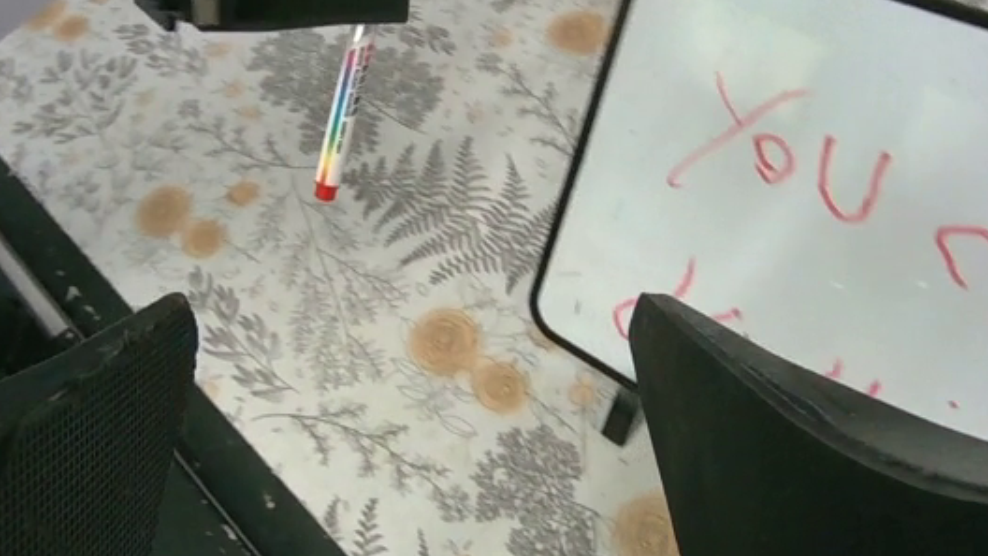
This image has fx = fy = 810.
which way to nudge the arm for the whiteboard at x=895, y=176, left or right right
tcp to the whiteboard at x=895, y=176 along the approach axis, how far 11.8 cm
